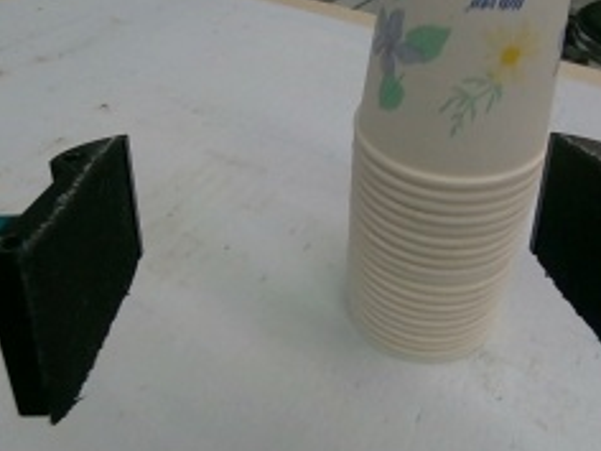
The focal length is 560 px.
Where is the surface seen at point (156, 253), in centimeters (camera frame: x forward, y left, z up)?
(30.7, 8.0, -1.5)

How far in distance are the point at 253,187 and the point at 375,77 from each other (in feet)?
0.56

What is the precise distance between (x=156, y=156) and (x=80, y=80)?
143mm

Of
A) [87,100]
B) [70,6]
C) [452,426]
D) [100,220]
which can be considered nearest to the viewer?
[100,220]

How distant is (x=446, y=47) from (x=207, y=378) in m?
0.17

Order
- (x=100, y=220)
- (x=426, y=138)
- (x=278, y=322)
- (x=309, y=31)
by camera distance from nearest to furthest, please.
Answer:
(x=100, y=220) → (x=426, y=138) → (x=278, y=322) → (x=309, y=31)

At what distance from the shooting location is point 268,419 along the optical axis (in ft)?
0.77

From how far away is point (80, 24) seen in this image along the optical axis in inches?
21.61

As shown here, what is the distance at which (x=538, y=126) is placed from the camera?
182mm

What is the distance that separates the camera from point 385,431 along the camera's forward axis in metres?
0.23

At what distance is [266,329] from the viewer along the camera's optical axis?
267mm

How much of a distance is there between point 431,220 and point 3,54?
471 millimetres

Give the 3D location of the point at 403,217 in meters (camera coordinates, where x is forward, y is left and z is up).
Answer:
(0.202, -0.037, 0.003)

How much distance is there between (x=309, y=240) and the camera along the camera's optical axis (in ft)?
1.02

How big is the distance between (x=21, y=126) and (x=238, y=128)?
165 millimetres

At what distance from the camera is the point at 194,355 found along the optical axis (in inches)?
10.14

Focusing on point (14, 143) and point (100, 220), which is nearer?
point (100, 220)

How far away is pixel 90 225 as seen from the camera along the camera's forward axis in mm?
88

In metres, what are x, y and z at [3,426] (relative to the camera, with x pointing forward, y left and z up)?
(0.233, 0.124, -0.084)

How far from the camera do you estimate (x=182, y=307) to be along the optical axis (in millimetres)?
279

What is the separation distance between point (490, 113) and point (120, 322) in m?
0.20

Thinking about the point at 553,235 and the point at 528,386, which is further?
the point at 528,386

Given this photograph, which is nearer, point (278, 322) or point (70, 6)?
point (278, 322)
